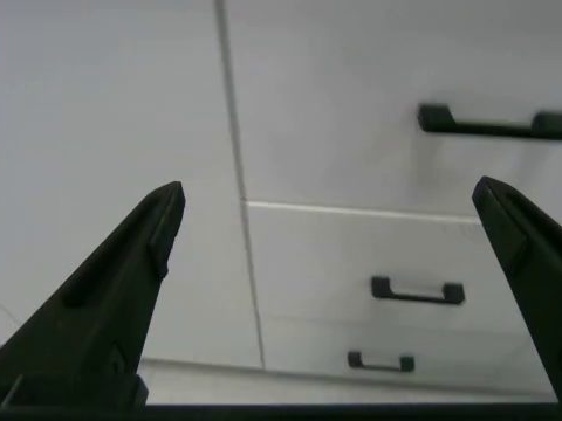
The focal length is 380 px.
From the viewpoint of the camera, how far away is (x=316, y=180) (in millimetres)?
330

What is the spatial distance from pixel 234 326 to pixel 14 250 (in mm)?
270

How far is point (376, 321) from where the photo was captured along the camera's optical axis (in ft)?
1.587

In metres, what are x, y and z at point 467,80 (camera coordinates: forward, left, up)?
(0.256, -0.129, 0.090)

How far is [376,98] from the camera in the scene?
0.893 feet

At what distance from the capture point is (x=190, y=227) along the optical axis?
385mm

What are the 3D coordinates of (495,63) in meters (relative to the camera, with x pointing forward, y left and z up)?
(0.246, -0.143, 0.098)

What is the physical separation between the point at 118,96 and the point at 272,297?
277 millimetres

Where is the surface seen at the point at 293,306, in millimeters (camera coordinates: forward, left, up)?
(472, -16, -120)

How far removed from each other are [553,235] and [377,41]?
19.2 cm

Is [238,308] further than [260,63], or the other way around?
[238,308]

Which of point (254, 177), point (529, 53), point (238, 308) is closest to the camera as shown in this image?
point (529, 53)

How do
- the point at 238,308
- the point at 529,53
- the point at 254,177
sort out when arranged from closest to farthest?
the point at 529,53
the point at 254,177
the point at 238,308

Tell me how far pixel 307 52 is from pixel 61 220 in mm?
299

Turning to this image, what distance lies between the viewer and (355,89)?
0.882ft

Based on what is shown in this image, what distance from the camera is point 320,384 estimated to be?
70.9 centimetres

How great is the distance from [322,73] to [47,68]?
0.639 feet

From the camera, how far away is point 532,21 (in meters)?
0.227

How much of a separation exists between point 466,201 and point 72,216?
1.235 feet

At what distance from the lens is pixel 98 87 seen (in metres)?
0.288

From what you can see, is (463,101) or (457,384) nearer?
(463,101)

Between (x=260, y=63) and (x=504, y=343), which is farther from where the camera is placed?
(x=504, y=343)

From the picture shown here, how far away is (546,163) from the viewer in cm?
29.6
